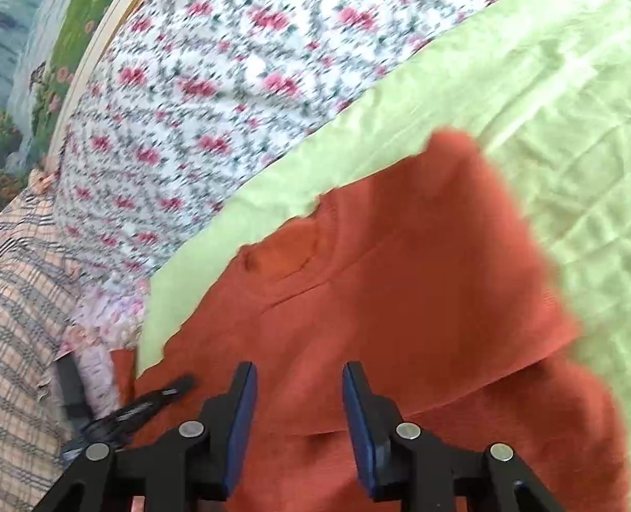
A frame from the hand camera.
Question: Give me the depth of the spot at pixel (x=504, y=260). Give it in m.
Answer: About 0.160 m from the camera.

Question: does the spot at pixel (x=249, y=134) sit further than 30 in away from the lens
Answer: No.

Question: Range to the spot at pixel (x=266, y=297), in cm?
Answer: Depth: 35.2 cm.

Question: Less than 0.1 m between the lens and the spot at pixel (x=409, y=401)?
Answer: No.

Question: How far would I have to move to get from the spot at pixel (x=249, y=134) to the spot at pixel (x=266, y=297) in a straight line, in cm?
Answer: Roughly 25.5 cm.

